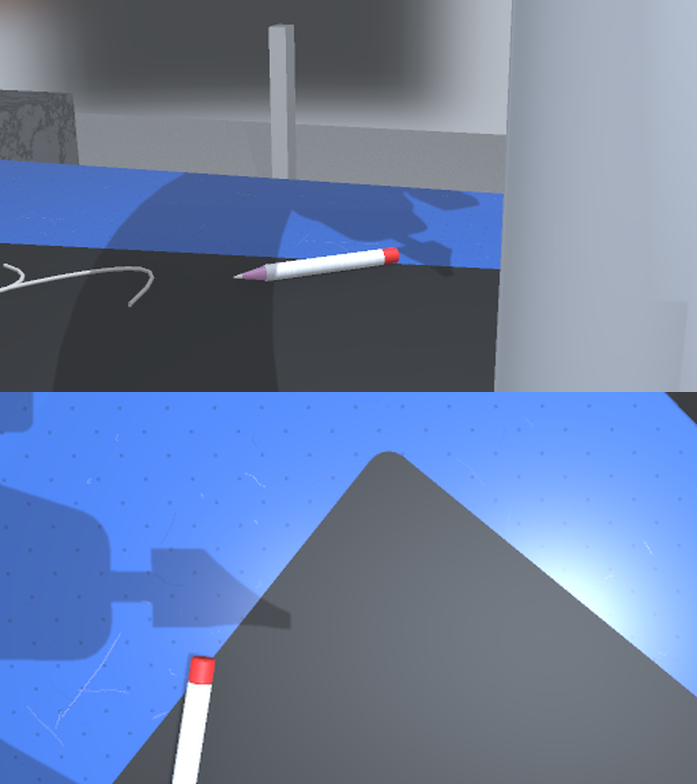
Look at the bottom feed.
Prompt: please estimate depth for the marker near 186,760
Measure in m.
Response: 0.362

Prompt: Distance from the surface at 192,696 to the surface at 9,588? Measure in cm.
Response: 12.1

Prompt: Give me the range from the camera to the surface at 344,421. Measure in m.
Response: 0.363

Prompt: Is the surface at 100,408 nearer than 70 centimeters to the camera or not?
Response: Yes

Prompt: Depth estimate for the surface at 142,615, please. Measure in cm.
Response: 37.2

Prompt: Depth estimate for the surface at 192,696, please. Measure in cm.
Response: 36.0

